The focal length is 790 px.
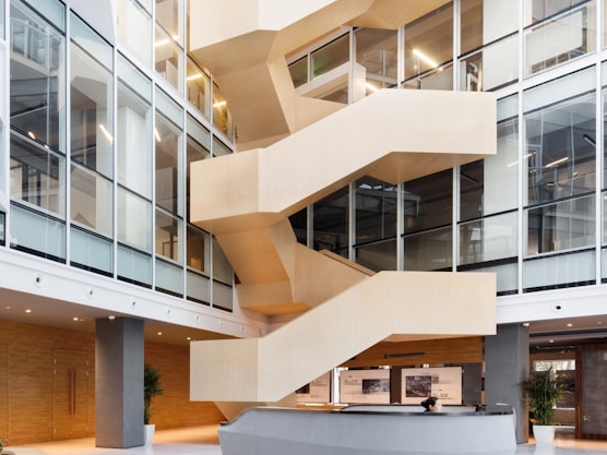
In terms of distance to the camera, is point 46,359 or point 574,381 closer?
point 46,359

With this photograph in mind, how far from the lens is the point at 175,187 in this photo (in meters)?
21.4

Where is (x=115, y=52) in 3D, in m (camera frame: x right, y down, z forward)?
(-4.39, -4.08, 17.92)

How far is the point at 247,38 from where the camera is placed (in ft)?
66.0

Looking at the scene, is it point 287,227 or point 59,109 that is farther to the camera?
point 287,227

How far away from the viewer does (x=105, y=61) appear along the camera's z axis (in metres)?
17.6

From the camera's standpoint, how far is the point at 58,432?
21.7 meters

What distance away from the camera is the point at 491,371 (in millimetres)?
20916

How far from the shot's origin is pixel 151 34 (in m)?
20.0

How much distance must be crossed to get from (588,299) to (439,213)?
5.05 m

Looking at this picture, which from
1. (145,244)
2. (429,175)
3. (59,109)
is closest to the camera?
(59,109)

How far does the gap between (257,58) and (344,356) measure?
818 centimetres

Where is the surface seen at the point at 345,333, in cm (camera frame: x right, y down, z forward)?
(101, 259, 1978)

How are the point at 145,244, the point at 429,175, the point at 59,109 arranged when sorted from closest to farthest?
the point at 59,109 → the point at 145,244 → the point at 429,175

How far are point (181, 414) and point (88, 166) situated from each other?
48.9 feet

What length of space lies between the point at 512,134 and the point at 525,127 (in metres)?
0.42

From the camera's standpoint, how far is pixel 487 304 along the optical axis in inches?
789

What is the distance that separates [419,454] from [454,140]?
12.5 metres

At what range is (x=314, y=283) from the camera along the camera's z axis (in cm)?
2345

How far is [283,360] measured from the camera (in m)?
19.8

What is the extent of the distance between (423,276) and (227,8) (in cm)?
856

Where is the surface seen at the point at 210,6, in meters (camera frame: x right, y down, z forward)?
(-2.50, -5.95, 20.74)
